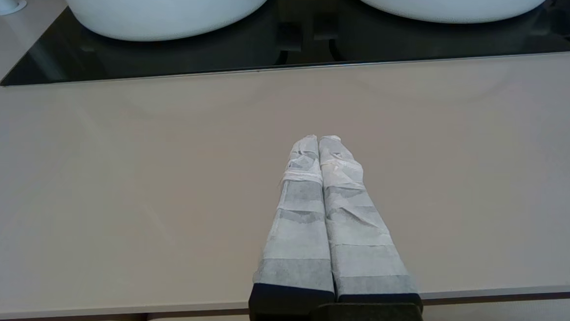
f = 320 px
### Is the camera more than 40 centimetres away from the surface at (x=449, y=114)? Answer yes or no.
no

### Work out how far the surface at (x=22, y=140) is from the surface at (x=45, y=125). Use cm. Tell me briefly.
About 2.6 centimetres, straight-line.

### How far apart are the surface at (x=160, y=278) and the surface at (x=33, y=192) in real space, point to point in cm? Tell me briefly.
Estimated: 16.2 centimetres.

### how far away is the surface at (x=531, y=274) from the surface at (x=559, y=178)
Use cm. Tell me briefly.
Best guess: 10.0 centimetres.

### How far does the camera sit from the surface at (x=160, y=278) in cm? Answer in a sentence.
The camera is 22.9 centimetres from the surface at (x=160, y=278).

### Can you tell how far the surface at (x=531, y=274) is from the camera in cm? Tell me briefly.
Approximately 21.1 centimetres.

